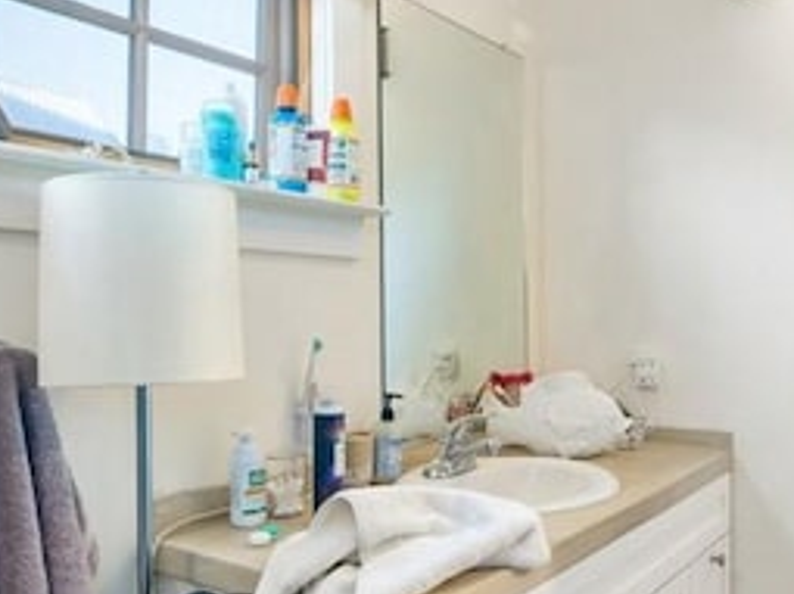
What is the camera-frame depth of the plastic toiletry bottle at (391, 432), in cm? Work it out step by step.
Edge pixels: (392, 392), (387, 484)
True span across the line of sight ≈ 18.5 cm
Apparent span = √((392 - 387)² + (484 - 392)²) = 92 px
Focal length ≈ 780 px
Depth = focal length · true span / apparent span = 780 · 18.5 / 92 = 156.8 cm
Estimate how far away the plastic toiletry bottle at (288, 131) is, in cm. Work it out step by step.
Edge pixels: (284, 83), (288, 191)
True span across the line of sight ≈ 19.8 cm
Apparent span = √((288 - 284)² + (191 - 83)²) = 108 px
Depth = focal length · true span / apparent span = 780 · 19.8 / 108 = 143.0 cm
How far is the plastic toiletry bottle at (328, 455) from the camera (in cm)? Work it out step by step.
Edge pixels: (324, 400), (324, 502)
True span across the line of sight ≈ 18.6 cm
Apparent span = 502 - 400 = 102 px
Depth = focal length · true span / apparent span = 780 · 18.6 / 102 = 142.2 cm
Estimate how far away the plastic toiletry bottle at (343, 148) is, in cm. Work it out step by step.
Edge pixels: (343, 94), (343, 200)
True span across the line of sight ≈ 20.7 cm
Apparent span = 200 - 94 = 106 px
Depth = focal length · true span / apparent span = 780 · 20.7 / 106 = 152.3 cm
